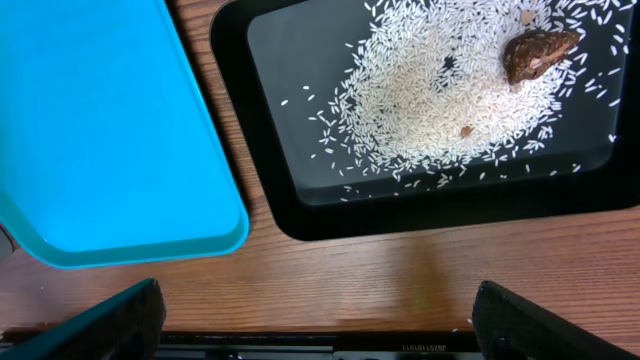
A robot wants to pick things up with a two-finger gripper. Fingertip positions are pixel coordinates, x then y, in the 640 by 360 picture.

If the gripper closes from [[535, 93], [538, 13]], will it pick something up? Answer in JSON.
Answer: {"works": true}

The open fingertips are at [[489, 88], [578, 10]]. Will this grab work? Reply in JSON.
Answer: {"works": true}

